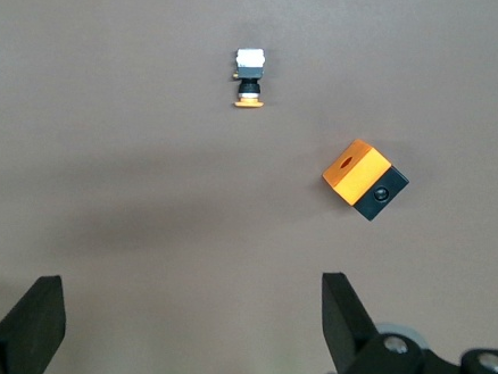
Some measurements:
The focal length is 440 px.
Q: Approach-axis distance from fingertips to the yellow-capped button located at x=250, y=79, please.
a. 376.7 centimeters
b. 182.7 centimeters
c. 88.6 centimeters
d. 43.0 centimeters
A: d
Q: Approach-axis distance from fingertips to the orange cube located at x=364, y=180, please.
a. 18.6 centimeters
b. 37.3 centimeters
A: b
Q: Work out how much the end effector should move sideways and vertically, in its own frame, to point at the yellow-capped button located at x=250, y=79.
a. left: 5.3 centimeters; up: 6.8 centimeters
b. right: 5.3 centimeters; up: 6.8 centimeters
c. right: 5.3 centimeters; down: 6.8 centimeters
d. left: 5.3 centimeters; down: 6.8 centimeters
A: b
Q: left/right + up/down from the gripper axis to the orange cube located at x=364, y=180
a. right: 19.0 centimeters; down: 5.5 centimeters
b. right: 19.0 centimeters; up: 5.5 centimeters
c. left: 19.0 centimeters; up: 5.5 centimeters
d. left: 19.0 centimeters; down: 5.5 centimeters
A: a
